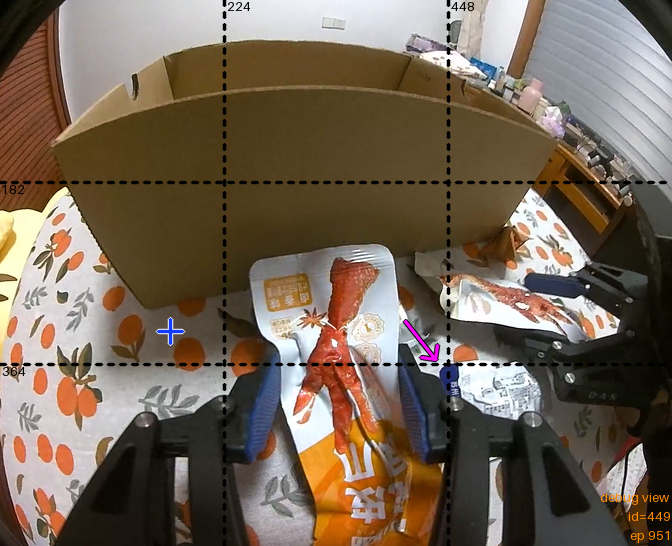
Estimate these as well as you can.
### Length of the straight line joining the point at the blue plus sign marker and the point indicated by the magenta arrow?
166 mm

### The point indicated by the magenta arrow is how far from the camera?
159 mm

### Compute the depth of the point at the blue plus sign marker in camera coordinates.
144 mm

